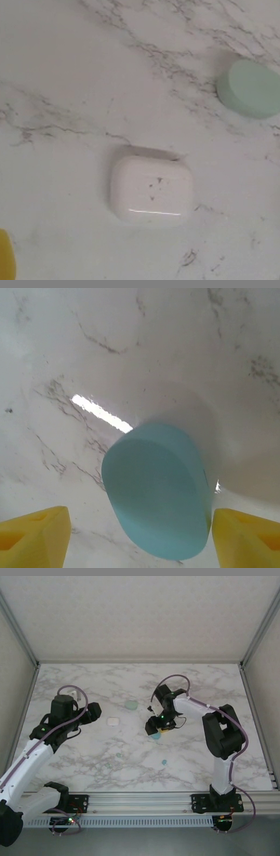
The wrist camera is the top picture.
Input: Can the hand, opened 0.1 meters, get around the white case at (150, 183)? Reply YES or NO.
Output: YES
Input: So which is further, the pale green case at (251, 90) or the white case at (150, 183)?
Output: The pale green case
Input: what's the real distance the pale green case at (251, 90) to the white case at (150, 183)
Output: 0.116 meters
